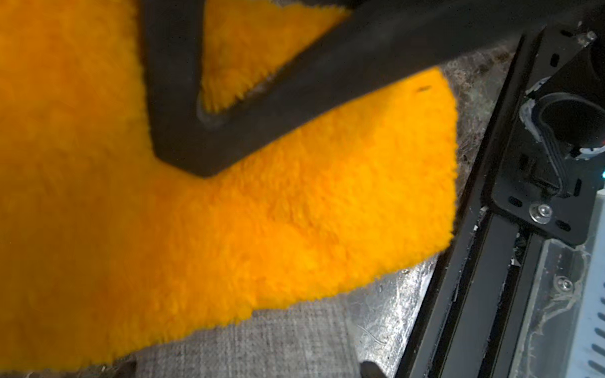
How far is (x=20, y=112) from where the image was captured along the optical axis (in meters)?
0.048

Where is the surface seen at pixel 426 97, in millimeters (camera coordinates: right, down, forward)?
(27, -19, 82)

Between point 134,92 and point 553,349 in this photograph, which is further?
point 553,349

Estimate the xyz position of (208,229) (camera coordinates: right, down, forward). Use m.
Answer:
(-0.021, 0.008, 0.070)

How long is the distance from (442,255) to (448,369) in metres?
0.074

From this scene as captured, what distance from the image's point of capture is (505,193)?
11.44 inches

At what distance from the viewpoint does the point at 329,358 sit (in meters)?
0.085

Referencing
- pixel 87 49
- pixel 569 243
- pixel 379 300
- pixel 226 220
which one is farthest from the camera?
pixel 569 243

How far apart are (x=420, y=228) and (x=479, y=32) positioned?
0.044 meters

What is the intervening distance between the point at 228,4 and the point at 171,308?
5.8 cm

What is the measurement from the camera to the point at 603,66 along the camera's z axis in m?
0.255

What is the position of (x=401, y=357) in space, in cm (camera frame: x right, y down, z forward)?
(6.6, 11.0, 24.6)

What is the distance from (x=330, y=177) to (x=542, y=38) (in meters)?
0.376

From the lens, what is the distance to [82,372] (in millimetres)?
208

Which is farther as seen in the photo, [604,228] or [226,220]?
[604,228]

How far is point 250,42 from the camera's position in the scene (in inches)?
2.41

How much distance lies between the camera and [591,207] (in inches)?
11.64

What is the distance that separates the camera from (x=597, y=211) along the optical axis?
0.302 metres

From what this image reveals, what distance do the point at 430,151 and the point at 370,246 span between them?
0.081ft

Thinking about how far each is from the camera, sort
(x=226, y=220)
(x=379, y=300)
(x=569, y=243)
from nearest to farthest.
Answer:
(x=226, y=220) → (x=379, y=300) → (x=569, y=243)

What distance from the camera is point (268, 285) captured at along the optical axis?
0.251 feet

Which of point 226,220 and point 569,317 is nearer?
point 226,220

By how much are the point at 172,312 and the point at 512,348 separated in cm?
26.5
